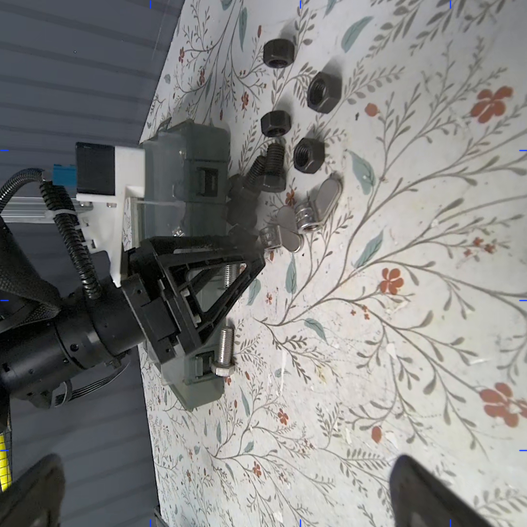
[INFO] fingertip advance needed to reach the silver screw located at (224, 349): 0.235 m
